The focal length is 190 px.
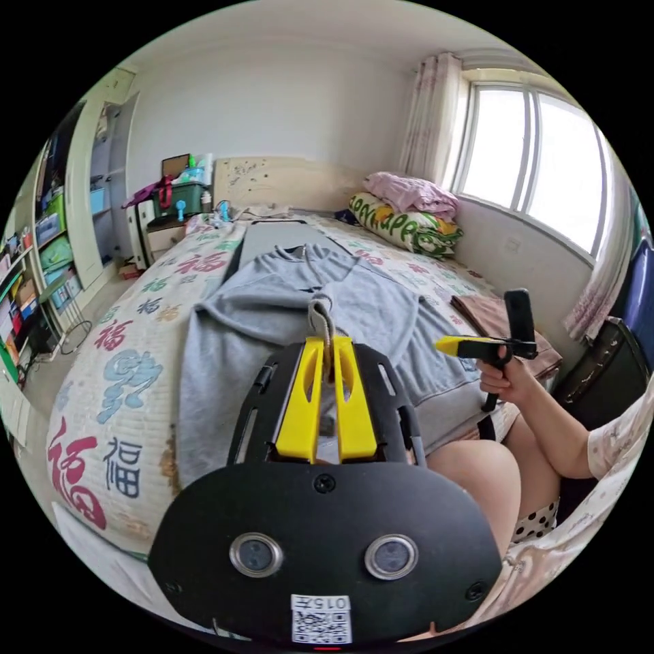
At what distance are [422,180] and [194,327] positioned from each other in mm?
2425

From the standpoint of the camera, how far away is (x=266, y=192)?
224.6cm

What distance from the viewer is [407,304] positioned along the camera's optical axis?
0.680 meters

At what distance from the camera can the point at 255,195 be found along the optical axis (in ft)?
7.290

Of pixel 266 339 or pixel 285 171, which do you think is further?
pixel 285 171

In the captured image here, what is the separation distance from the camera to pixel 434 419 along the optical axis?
346 mm

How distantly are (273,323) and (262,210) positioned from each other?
229.0 cm

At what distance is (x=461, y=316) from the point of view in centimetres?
79.0

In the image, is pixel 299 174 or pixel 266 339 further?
pixel 299 174

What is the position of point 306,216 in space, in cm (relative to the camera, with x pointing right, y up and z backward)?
(-30.8, 160.5, -232.6)

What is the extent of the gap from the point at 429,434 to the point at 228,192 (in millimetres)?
3274

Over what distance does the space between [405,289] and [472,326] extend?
1.202ft

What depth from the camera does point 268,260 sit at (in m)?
0.848

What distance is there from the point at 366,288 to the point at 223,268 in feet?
2.290

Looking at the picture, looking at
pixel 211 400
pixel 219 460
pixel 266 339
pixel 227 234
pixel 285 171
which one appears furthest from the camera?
pixel 285 171

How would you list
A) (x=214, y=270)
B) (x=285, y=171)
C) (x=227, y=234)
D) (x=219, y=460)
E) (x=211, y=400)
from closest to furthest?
1. (x=219, y=460)
2. (x=211, y=400)
3. (x=214, y=270)
4. (x=227, y=234)
5. (x=285, y=171)

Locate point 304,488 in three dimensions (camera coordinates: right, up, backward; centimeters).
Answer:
(-0.7, -4.6, -4.6)

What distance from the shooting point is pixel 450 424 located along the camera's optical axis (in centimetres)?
33.8

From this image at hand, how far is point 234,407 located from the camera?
1.066ft

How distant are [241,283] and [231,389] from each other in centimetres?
45.7

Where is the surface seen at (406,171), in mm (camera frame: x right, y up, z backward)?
(1161, 2422, -2097)

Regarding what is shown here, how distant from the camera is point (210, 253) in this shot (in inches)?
38.63

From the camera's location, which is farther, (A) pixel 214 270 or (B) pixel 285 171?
(B) pixel 285 171
